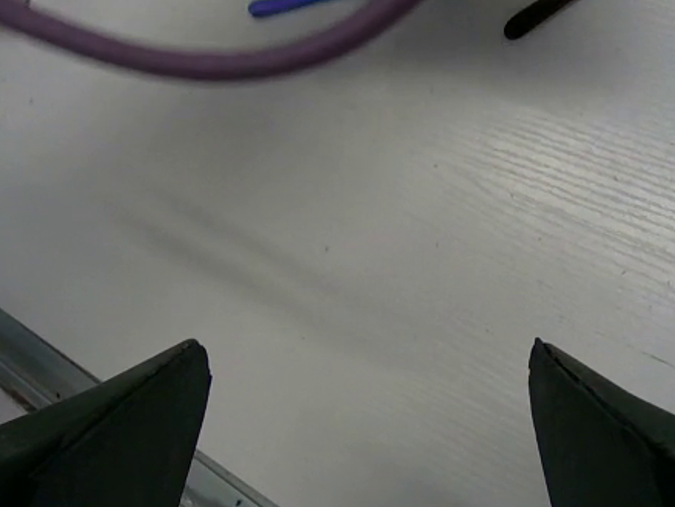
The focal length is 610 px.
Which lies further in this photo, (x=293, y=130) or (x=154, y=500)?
(x=293, y=130)

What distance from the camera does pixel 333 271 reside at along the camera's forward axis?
323 mm

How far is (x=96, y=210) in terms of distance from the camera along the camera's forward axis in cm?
40.0

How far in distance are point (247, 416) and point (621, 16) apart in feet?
0.913

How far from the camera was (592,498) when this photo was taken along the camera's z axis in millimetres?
97

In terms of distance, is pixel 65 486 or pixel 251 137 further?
pixel 251 137

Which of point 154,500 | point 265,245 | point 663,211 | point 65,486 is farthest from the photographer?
point 265,245

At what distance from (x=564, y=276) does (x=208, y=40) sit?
0.834 ft

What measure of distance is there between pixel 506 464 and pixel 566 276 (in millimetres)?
92

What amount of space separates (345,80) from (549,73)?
10.8cm

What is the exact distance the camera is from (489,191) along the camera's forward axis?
29.3 centimetres

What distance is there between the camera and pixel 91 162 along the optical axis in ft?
1.338

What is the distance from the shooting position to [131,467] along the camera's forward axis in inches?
4.22

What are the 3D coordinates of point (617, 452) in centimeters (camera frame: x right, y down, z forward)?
(4.2, 3.0, 8.6)

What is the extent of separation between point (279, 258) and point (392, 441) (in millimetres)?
116

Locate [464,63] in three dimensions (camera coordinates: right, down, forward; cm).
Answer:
(6.5, -9.6, 30.8)

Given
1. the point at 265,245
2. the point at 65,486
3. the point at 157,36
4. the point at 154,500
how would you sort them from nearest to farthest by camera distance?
the point at 65,486 < the point at 154,500 < the point at 265,245 < the point at 157,36

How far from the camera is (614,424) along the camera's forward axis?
88 mm

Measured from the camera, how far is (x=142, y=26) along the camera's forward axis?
40.6cm

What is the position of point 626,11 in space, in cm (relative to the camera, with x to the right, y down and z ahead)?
(13.6, -11.4, 27.8)

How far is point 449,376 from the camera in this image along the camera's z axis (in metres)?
0.288

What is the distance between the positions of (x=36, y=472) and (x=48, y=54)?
1.394 feet

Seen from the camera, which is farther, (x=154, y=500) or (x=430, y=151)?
(x=430, y=151)
